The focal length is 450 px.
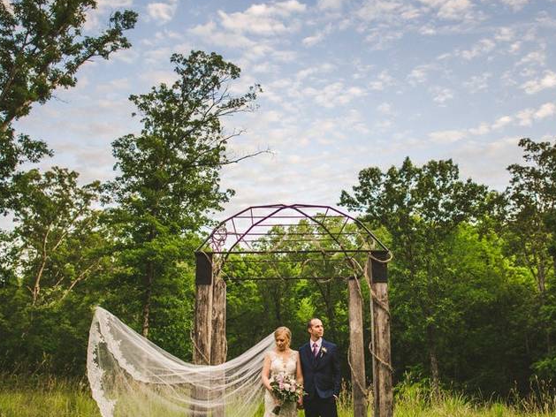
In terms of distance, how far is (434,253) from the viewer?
2324 cm

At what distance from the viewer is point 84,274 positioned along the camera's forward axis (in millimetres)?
25150

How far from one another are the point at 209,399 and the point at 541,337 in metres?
23.3

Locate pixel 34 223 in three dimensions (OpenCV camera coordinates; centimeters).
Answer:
(-1279, 83, 2507)

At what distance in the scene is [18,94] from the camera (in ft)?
49.9

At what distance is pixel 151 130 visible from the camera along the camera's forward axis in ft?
59.2

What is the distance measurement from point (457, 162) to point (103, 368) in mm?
22471

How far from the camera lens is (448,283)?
916 inches

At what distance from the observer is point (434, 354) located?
860 inches

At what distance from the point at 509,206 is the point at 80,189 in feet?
74.0

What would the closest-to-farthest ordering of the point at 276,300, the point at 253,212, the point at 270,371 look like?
the point at 270,371, the point at 253,212, the point at 276,300

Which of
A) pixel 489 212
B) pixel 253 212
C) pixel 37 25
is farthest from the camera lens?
pixel 489 212

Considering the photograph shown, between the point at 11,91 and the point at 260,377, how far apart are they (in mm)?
13704

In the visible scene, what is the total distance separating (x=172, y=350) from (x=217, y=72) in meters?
12.3

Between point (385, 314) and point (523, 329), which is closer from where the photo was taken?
point (385, 314)

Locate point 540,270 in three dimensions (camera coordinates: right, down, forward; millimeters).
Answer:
(13115, 3106, 21608)

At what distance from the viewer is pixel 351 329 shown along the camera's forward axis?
8929mm

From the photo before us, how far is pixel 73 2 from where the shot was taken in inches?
643

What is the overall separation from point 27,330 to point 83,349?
2796 millimetres

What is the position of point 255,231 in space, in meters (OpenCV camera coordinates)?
(-0.37, 0.42, 7.96)

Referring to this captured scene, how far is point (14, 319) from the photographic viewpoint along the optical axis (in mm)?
22772

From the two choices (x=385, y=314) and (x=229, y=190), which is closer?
(x=385, y=314)

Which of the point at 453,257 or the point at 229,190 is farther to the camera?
the point at 453,257
